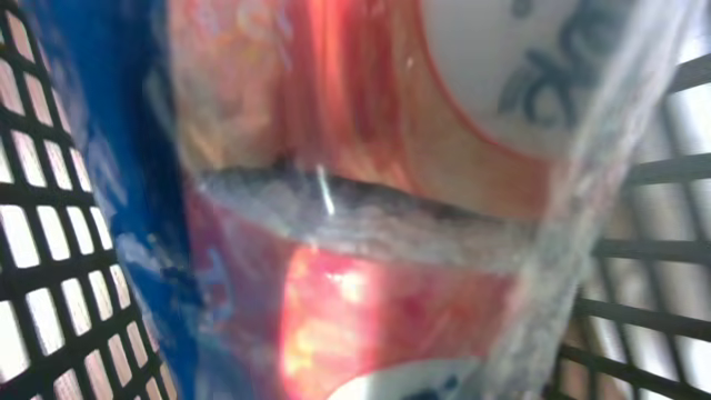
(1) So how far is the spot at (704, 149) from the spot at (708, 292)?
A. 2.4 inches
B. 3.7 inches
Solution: A. 2.4 inches
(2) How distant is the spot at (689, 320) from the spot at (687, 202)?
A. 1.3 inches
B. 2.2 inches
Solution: B. 2.2 inches
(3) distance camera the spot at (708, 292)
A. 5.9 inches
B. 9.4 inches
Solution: A. 5.9 inches
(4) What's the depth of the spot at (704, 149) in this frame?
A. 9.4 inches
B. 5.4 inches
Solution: B. 5.4 inches
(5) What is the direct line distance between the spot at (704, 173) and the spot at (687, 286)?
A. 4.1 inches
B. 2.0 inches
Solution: B. 2.0 inches
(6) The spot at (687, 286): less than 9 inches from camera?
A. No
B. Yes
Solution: B. Yes
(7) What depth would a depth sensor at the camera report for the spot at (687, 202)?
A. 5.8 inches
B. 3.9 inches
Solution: A. 5.8 inches
